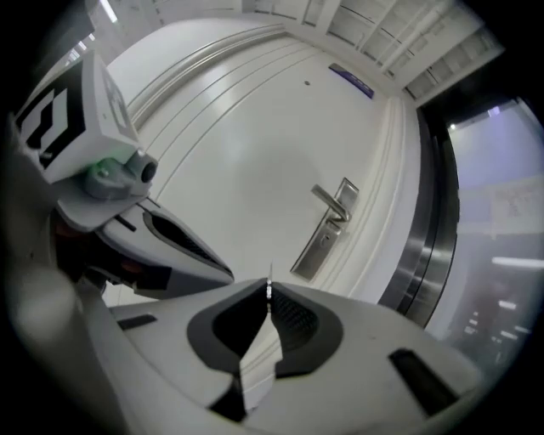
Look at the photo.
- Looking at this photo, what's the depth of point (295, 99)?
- Depth: 35.6 cm.
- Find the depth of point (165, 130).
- Roughly 29.4 cm.
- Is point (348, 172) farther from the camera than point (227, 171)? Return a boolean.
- True
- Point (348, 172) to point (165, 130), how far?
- 60.7 cm or so.
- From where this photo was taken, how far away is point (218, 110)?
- Roughly 32.0 cm.
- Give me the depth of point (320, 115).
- Point (320, 115) sits about 36.5 cm away.
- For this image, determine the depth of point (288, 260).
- Point (288, 260) sits about 33.5 cm away.
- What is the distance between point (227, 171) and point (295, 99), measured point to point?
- Approximately 35.4 cm.
